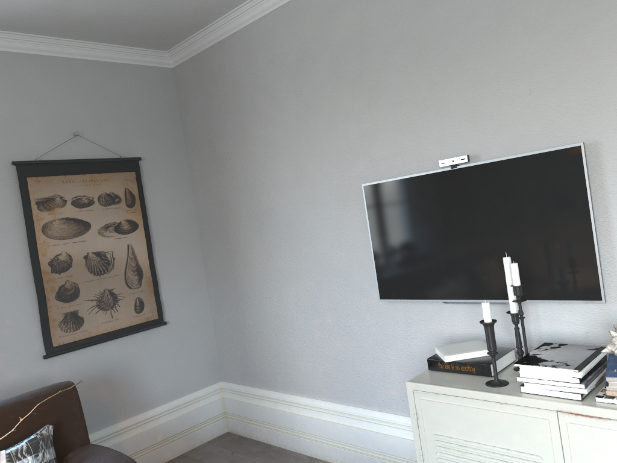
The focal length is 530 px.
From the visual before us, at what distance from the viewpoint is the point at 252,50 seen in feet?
10.6

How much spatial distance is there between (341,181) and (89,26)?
1744mm

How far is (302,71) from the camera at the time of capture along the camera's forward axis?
2.98m

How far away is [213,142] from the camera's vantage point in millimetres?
3625

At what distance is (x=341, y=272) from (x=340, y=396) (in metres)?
0.74

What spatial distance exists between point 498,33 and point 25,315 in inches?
112

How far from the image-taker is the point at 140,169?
356cm

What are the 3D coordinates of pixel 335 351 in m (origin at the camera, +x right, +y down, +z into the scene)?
(0.15, 0.71, 3.07)

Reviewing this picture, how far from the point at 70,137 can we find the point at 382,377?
235cm

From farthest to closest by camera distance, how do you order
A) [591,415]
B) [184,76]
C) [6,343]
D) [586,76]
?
[184,76] > [6,343] > [586,76] > [591,415]

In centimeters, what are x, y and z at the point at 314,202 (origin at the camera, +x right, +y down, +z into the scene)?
(3, -14, 304)

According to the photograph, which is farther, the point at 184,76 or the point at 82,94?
the point at 184,76

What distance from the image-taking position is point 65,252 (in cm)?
317

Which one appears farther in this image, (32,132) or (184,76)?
(184,76)

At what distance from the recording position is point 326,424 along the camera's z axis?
313cm

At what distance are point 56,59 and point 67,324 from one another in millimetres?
1612

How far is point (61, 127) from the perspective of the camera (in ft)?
10.7

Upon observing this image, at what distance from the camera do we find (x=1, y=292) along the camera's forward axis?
9.68ft

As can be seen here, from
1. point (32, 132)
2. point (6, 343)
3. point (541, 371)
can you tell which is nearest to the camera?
point (541, 371)

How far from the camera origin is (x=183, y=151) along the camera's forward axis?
12.6 ft

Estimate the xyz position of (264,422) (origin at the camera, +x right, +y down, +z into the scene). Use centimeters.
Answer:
(-29, 129, 356)

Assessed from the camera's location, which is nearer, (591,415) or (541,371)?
(591,415)

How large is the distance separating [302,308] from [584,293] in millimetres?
1615
